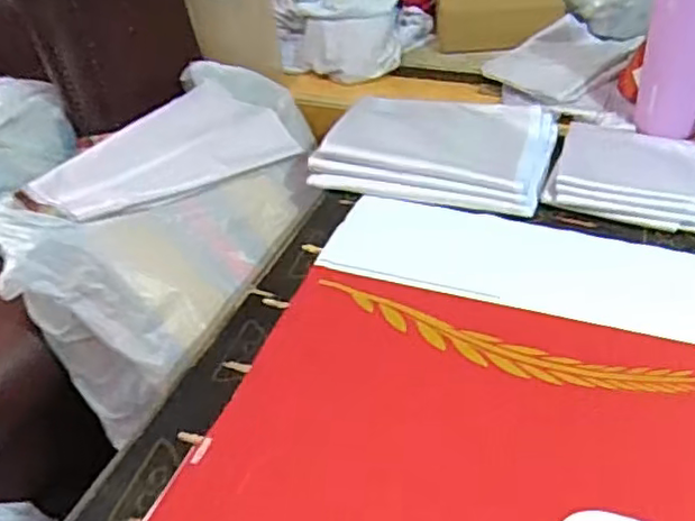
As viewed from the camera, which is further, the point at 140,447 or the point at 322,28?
the point at 322,28

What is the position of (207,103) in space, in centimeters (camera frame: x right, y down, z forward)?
(-21.0, -23.6, 107.6)

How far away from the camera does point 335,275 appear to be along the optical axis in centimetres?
84.6

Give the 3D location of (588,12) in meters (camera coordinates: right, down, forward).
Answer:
(0.391, -0.401, 1.120)

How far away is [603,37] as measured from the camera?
113.7 cm

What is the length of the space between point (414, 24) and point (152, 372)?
735 mm

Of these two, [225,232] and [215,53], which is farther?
[215,53]

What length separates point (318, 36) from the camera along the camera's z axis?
1189 mm

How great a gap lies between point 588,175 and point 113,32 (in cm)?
69.3

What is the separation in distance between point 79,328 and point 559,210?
630mm

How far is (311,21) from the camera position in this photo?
119.9 cm

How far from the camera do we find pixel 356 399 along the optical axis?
2.312ft

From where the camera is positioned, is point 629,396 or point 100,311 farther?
point 100,311

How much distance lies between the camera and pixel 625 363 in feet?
2.300

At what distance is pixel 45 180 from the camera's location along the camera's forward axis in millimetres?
931

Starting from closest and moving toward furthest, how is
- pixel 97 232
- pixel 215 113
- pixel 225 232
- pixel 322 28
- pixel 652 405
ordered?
pixel 652 405 → pixel 97 232 → pixel 225 232 → pixel 215 113 → pixel 322 28

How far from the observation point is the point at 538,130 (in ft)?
3.291

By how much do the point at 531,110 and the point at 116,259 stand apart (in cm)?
61.0

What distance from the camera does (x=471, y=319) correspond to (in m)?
0.795

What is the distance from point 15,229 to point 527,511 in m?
0.637

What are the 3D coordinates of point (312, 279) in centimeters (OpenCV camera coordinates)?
(-4.1, 2.2, 84.0)

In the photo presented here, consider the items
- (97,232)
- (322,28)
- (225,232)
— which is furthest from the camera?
(322,28)

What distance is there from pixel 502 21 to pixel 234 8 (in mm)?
436
